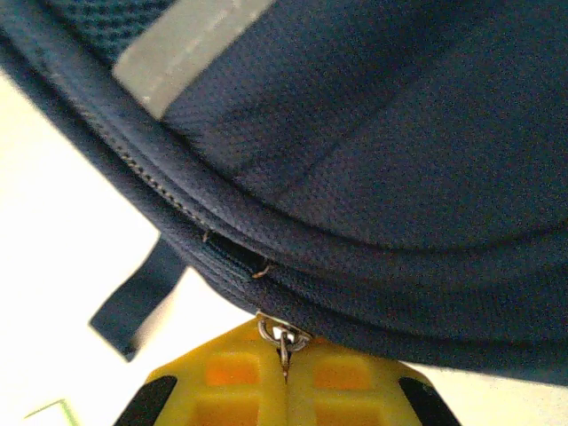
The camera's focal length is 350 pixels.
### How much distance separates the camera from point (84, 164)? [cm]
20.5 centimetres

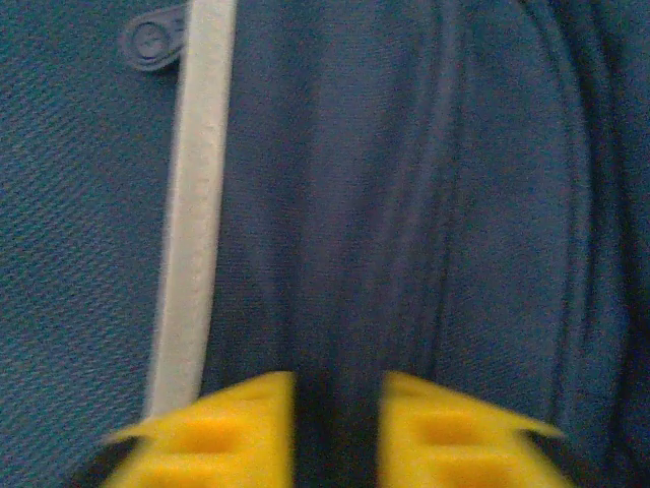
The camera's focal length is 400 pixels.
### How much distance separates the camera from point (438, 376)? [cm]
9.1 centimetres

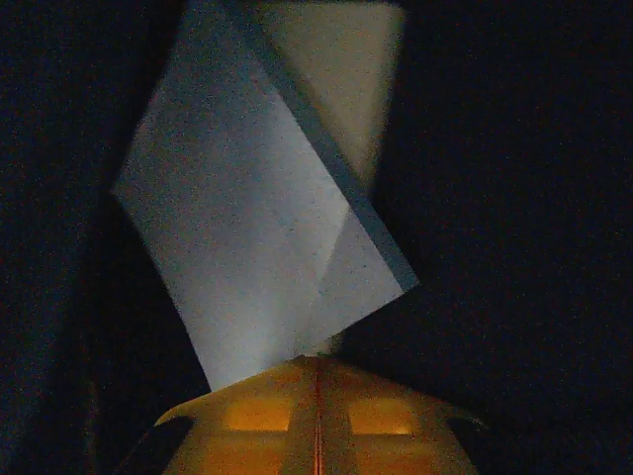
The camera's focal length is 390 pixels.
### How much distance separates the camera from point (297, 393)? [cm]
7.2 centimetres

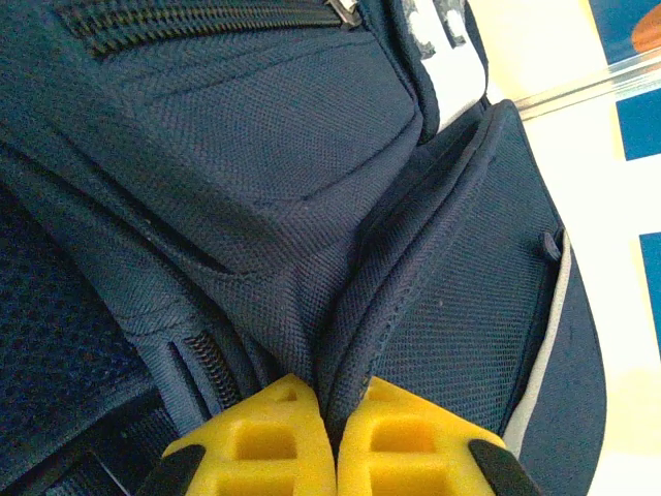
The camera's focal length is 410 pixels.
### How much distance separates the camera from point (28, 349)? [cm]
9.0 centimetres

